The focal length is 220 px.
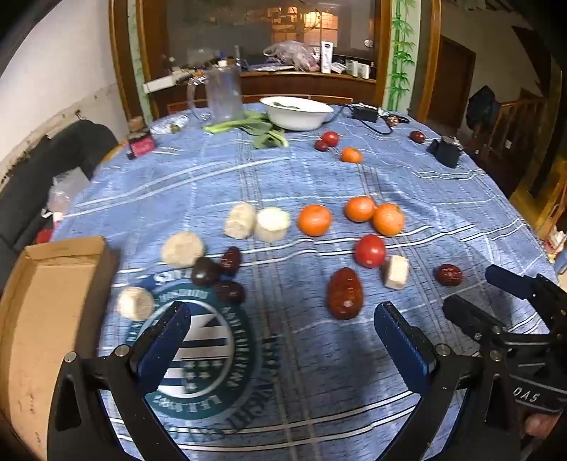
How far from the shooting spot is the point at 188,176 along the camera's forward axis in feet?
0.934

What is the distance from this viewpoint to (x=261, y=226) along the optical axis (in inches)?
7.97

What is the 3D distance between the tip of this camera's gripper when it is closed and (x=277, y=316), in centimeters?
4.3

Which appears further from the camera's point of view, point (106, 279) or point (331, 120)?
point (331, 120)

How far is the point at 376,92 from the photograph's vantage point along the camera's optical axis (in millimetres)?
772

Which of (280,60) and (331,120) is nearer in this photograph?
(331,120)

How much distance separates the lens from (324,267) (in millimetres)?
195

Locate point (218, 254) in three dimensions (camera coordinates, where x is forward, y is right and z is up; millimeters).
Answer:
(206, -63, -15)

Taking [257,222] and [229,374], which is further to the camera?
[257,222]

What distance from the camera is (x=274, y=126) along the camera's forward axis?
413 millimetres

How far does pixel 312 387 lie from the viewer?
12.5 cm

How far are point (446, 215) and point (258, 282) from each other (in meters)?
0.245

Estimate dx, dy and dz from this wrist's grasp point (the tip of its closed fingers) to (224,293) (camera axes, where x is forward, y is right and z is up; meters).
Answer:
(0.033, -0.045, -0.008)

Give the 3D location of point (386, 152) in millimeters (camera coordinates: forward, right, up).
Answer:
(359, 198, 165)

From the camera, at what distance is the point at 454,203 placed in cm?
26.7

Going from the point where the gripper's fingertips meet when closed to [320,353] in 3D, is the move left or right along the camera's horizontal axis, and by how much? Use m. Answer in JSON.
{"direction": "right", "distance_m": 0.028}

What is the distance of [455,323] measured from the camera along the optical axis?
0.341 ft

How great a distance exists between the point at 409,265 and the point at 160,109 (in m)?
1.372

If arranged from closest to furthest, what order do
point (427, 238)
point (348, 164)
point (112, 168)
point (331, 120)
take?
point (427, 238) → point (348, 164) → point (112, 168) → point (331, 120)

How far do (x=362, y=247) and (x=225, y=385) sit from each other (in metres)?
0.159

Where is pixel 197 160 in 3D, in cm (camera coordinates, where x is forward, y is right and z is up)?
(30.5, -13.4, 12.2)

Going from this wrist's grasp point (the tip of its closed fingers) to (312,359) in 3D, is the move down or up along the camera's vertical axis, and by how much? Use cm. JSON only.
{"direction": "down", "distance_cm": 5.2}

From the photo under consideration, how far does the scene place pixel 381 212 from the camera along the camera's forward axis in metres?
0.208

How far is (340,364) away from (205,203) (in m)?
0.229

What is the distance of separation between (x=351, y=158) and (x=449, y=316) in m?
0.262

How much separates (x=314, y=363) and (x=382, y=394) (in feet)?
0.195

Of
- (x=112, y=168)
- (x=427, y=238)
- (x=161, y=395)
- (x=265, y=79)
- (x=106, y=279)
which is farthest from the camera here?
(x=265, y=79)
